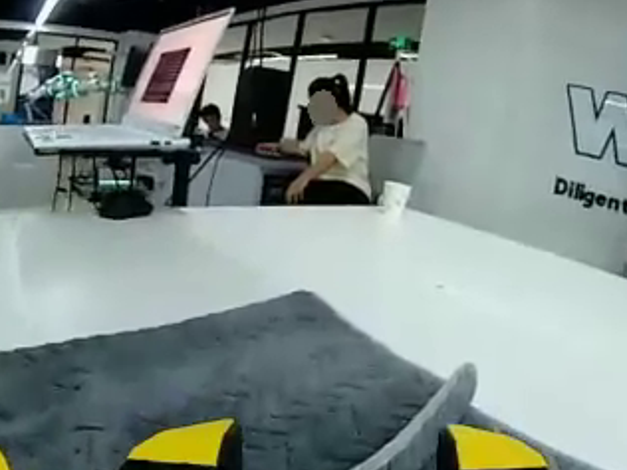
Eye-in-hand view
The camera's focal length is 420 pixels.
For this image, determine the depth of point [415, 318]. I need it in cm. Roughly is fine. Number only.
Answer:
44
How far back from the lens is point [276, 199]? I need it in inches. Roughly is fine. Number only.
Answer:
92
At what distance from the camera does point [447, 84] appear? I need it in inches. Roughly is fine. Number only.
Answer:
105
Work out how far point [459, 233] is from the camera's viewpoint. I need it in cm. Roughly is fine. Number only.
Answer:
101
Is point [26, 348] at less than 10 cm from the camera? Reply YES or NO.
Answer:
NO.
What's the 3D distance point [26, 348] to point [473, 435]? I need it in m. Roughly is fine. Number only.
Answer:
0.29
